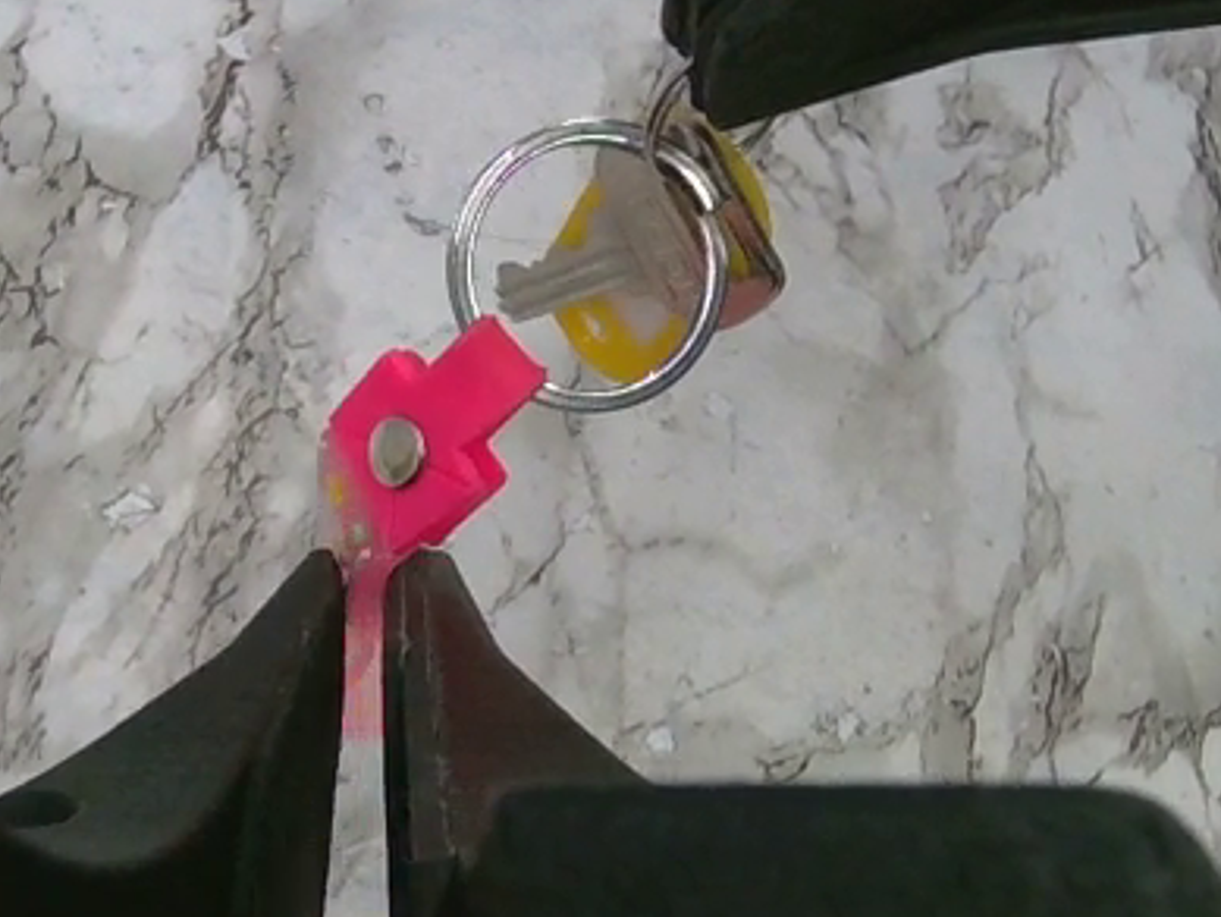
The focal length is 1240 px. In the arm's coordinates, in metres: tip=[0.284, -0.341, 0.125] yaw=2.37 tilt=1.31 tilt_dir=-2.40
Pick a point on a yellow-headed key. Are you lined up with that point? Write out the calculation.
Yellow-headed key: pixel (613, 321)
Spot straight below the gripper: (369, 577)
Offset right in the image ≈ 0.024 m
Offset up in the image ≈ 0.023 m
Image right, in the arm's axes = (cos(yaw), sin(yaw)) = (cos(2.37), sin(2.37)) = (-0.717, 0.697)
Image up, in the arm's axes = (-sin(yaw), cos(yaw)) = (-0.697, -0.717)
Move = offset right × image right + offset up × image up = 0.024 × (-0.717, 0.697) + 0.023 × (-0.697, -0.717) = (-0.033, 0.000) m
Target = tip + move = (0.284, -0.341) + (-0.033, 0.000) = (0.251, -0.341) m
Length of the move = √((-0.033)² + 0.000²) = 0.033 m
Lined up (within 0.02 m)? 0.033 ≥ 0.02, so no
